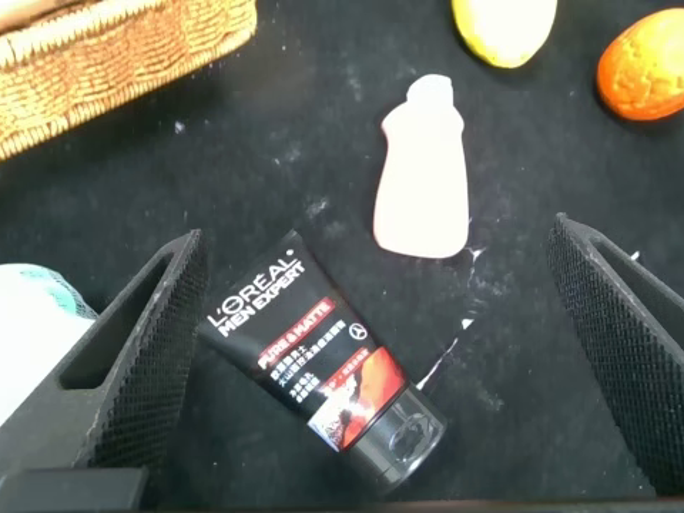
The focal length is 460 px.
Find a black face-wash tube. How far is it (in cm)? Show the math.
Pixel: (284, 328)
Edges: (242, 279), (419, 462)
Span in pixels = sqrt((419 - 242)**2 + (462 - 279)**2) = 255 px
Physical span ~ 12.2 cm
Distance from the camera = focal length * physical span / span in pixels = 460 * 12.2 / 255 = 22.0 cm
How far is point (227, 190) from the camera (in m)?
0.254
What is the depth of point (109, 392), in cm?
7.3
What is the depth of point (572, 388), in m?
0.284
